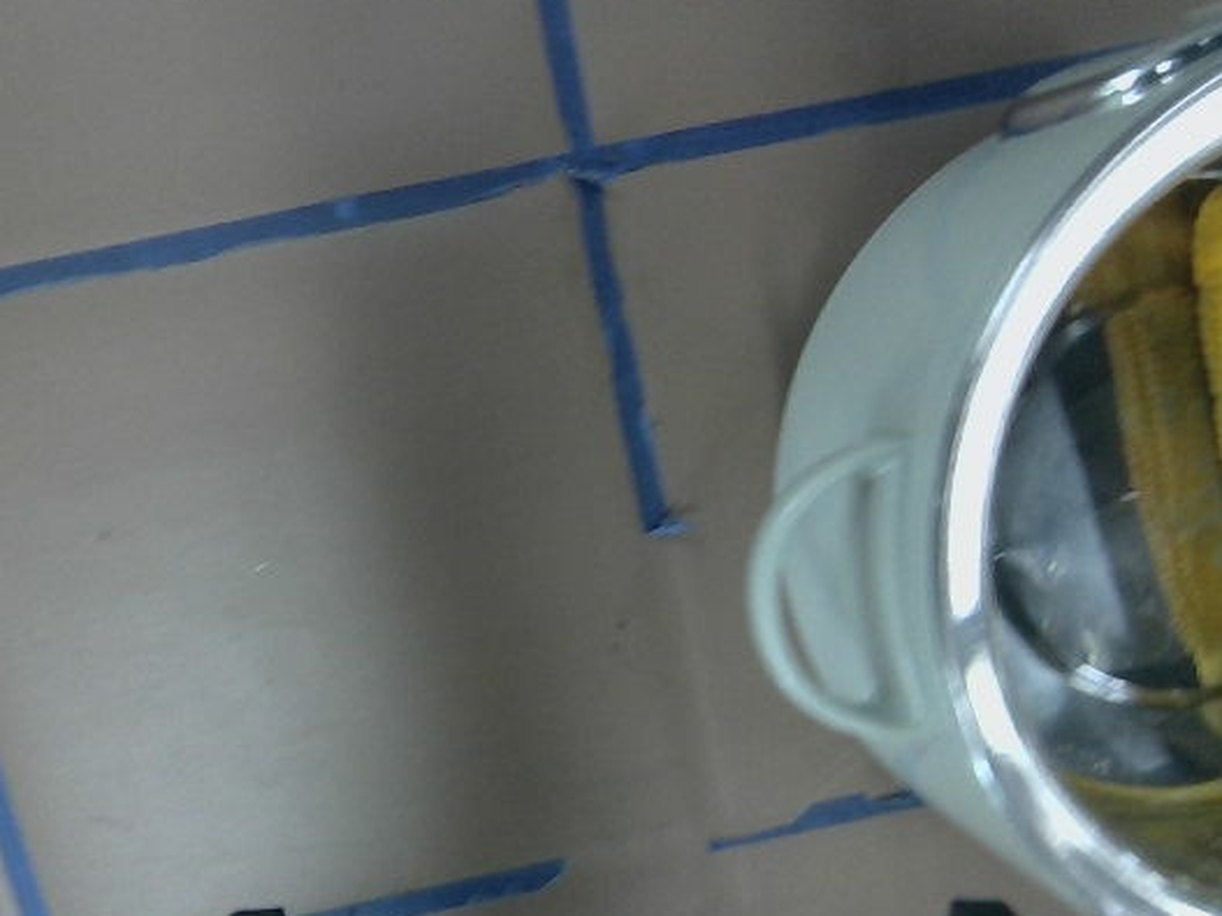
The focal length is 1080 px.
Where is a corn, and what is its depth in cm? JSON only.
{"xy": [1155, 355], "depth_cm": 33.1}
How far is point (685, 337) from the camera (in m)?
0.359
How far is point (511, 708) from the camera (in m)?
0.375
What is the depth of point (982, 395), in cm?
22.8
